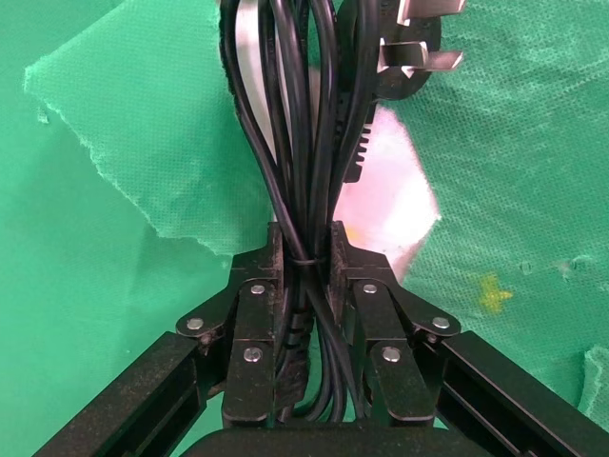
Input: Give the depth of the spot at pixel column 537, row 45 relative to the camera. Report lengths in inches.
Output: Roughly 5.7 inches.
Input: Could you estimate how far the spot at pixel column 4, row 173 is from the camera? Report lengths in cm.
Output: It's roughly 22.1 centimetres from the lens.
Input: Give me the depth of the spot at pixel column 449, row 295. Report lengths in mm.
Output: 164 millimetres, roughly.
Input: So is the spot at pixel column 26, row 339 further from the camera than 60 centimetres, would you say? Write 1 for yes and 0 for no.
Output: 0
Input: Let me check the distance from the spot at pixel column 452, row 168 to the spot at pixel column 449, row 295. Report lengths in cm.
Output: Somewhere around 4.9 centimetres.
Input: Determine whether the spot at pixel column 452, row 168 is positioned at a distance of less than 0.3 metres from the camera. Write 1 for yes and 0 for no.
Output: 1
